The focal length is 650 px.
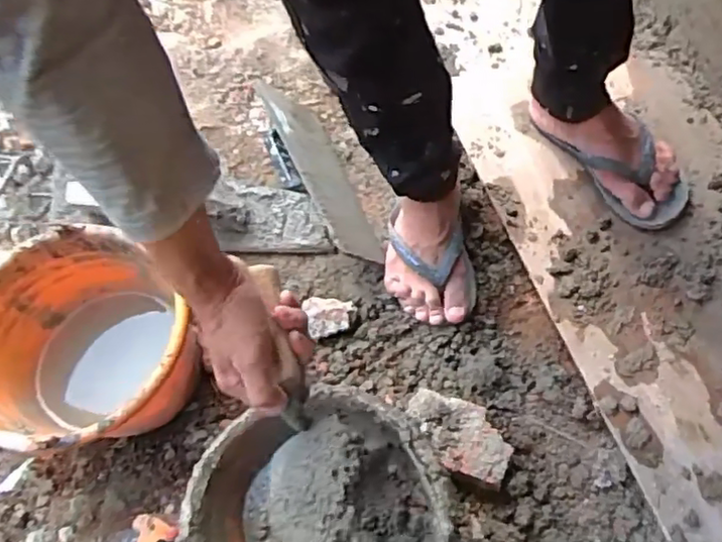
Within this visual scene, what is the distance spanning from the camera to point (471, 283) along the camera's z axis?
2.639 ft

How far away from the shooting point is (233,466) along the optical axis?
652mm

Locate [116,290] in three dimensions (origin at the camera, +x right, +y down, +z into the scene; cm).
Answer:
(-30.2, 2.9, 90.2)

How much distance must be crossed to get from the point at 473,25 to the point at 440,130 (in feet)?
1.142

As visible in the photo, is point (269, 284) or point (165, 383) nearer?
point (269, 284)

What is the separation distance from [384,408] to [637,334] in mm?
304

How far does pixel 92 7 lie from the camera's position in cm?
37.6

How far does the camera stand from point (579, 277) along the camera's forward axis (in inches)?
29.34

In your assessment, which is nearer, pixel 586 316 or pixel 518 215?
pixel 586 316

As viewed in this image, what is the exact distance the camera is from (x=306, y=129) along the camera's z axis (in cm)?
91.9

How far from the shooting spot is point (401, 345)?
2.640 feet

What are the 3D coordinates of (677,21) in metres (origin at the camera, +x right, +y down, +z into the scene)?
(0.440, -0.343, 0.870)

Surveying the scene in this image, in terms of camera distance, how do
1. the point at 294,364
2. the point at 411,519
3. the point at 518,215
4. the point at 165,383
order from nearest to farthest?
the point at 294,364 → the point at 411,519 → the point at 165,383 → the point at 518,215

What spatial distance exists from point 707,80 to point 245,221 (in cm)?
63.8

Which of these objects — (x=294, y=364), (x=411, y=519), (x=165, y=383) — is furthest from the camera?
(x=165, y=383)

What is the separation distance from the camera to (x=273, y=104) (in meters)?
0.904

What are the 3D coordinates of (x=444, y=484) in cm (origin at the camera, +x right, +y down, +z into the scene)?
(7.5, 18.7, 55.3)

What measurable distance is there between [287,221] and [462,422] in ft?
1.175

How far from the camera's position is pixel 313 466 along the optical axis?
0.537 m

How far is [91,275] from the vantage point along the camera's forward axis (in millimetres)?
880

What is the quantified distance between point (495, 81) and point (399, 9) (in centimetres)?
39.5

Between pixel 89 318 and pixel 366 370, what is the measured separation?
351 mm
